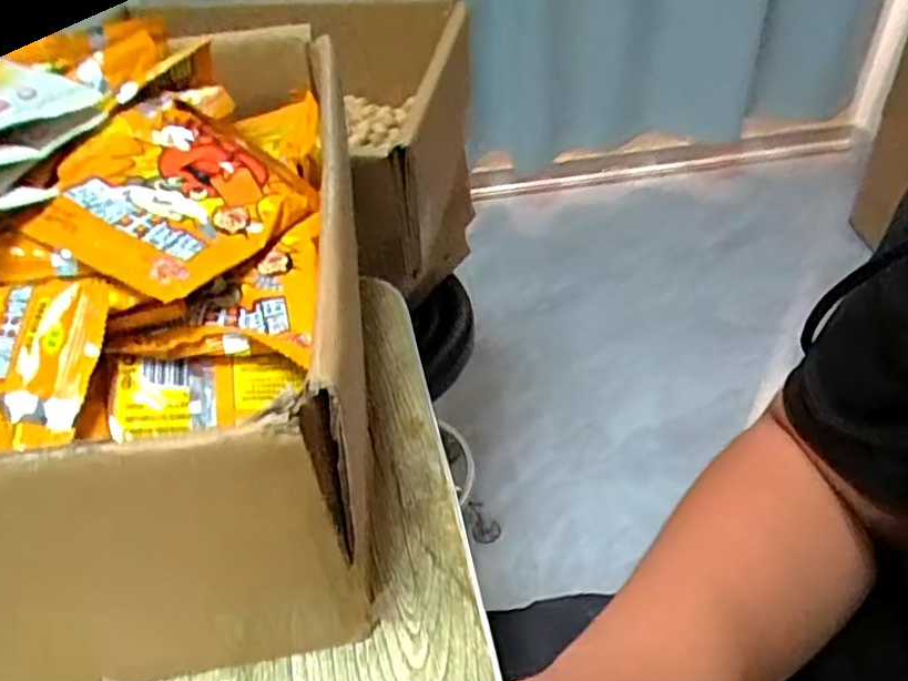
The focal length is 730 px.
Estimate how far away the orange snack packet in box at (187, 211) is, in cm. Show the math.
Endpoints: (79, 146), (254, 256)
Real size: about 9.7 cm
Size in the image = sqrt((254 - 79)^2 + (256 - 146)^2) = 207 px
Depth = focal length * real size / size in the image = 730 * 9.7 / 207 = 34.2 cm
